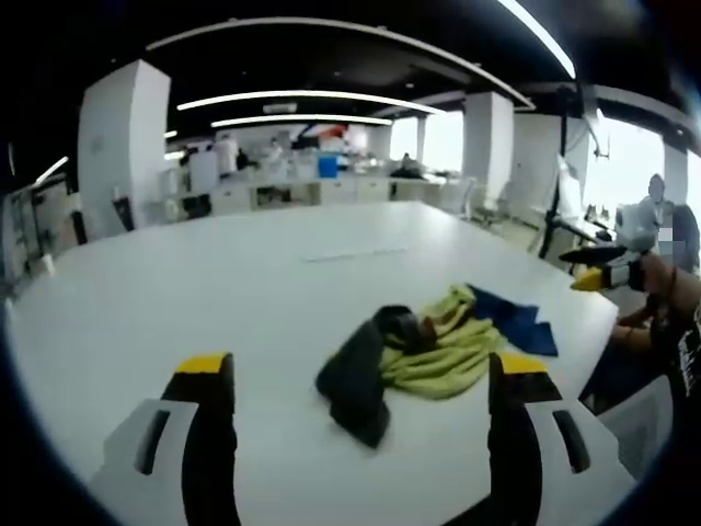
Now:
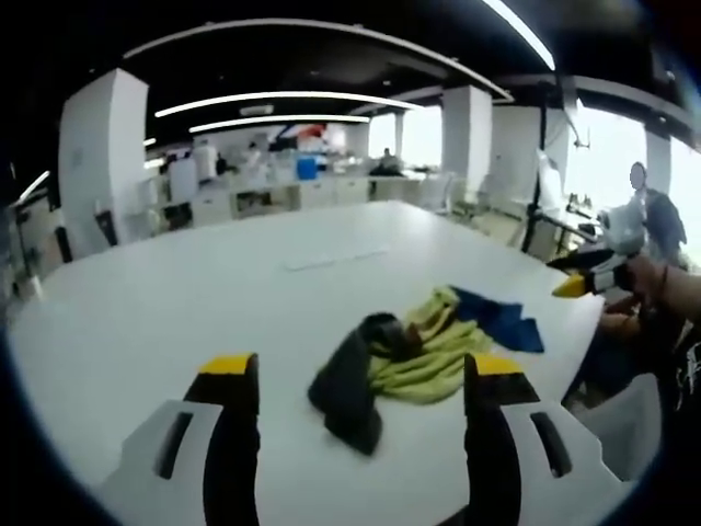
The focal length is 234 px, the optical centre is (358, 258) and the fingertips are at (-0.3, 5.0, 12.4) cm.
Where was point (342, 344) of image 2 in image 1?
[355, 333]
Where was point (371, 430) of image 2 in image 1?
[379, 422]
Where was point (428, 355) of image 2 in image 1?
[442, 350]
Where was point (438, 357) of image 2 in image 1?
[452, 353]
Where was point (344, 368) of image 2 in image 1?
[357, 357]
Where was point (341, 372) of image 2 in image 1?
[354, 360]
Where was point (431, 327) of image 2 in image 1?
[446, 322]
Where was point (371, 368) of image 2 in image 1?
[383, 360]
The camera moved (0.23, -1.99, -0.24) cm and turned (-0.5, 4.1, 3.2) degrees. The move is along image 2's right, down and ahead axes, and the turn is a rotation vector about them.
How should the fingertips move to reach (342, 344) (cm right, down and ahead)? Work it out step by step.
Match in image 1: (355, 333)
Lens distortion: too large to triangulate
Estimated depth ≈ 29.8 cm
Right of the camera ≈ -2.2 cm
Down from the camera ≈ 11.5 cm
From the fingertips = (right, down, depth) − fingertips = (-2.2, 11.5, 29.8) − (-0.3, 5.0, 12.4) = (-1.9, 6.5, 17.4) cm
Would closing now pinch that exact spot? no
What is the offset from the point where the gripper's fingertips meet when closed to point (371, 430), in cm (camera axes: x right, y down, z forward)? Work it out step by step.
Match in image 1: (379, 422)
Lens distortion: too large to triangulate
Estimated depth ≈ 20.8 cm
Right of the camera ≈ 1.5 cm
Down from the camera ≈ 19.1 cm
From the fingertips = (right, down, depth) − fingertips = (1.5, 19.1, 20.8) − (-0.3, 5.0, 12.4) = (1.8, 14.1, 8.4) cm
Would closing now pinch that exact spot? no
